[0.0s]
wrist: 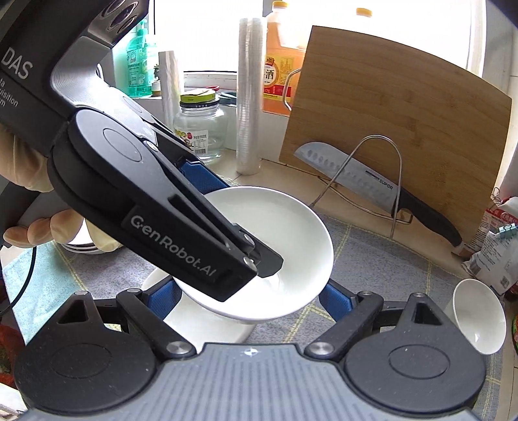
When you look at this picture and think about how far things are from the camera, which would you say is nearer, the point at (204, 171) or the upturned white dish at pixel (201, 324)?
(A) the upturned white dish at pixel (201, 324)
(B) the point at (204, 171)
B
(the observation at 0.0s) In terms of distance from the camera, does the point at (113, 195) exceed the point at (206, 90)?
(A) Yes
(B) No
B
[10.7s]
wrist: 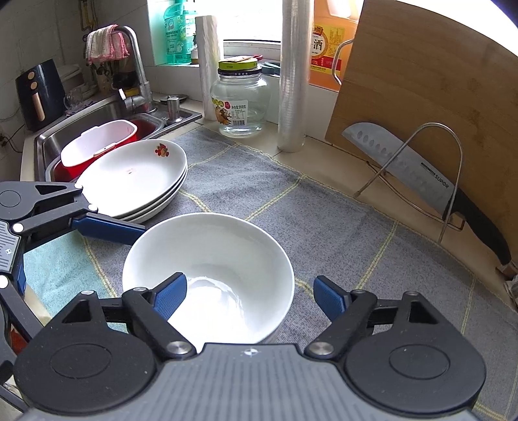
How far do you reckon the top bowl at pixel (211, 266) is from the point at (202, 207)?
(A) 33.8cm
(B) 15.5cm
B
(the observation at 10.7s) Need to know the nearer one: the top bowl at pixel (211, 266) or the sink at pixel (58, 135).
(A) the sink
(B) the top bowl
B
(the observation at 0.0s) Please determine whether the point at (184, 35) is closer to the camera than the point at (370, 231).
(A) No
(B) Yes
A
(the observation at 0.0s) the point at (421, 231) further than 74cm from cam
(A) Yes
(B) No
B
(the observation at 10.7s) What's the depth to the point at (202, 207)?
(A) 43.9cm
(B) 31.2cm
B
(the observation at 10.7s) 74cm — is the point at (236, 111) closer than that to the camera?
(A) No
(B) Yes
B
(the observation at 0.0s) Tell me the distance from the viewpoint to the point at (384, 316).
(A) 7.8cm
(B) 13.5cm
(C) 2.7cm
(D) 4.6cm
A
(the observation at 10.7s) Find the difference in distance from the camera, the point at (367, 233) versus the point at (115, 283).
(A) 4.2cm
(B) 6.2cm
A
